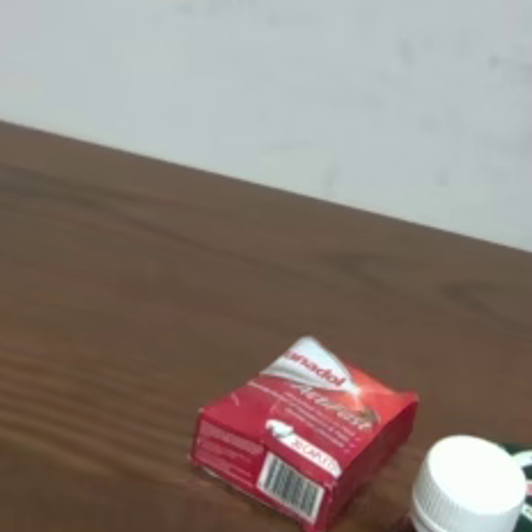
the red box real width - 2.8 inches.
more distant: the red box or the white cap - The red box.
